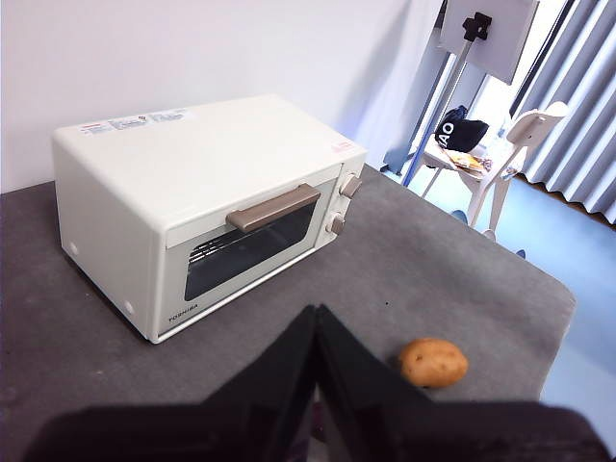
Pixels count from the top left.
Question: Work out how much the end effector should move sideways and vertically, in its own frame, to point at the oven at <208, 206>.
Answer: left by 0.110 m, then down by 0.060 m

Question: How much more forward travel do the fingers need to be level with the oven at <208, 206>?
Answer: 0.319 m

